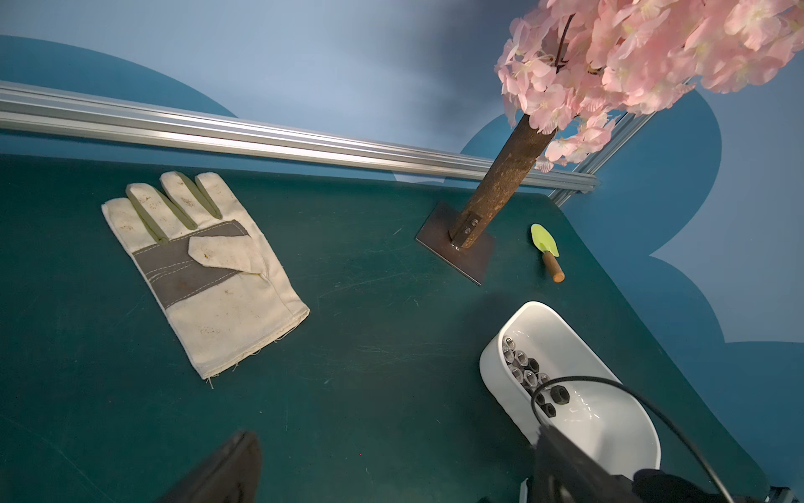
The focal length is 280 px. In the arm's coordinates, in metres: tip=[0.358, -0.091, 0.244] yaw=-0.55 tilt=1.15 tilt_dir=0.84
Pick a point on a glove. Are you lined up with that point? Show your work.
Glove: pixel (191, 238)
Spot straight below the gripper: (309, 473)
Error right in the image ≈ -0.175 m
Error up in the image ≈ 0.212 m
Image right, in the arm's axes = (cos(yaw), sin(yaw)) = (cos(-0.55), sin(-0.55)) = (0.853, -0.523)
Image up, in the arm's axes = (-sin(yaw), cos(yaw)) = (0.523, 0.853)
Move = error right × image right + error up × image up = -0.175 × (0.853, -0.523) + 0.212 × (0.523, 0.853) = (-0.038, 0.272) m
Goal = tip + move = (0.358, -0.091) + (-0.038, 0.272) = (0.320, 0.181) m
Distance to move = √((-0.038)² + 0.272²) = 0.275 m
Lined up (within 0.02 m)? 0.275 ≥ 0.02, so no
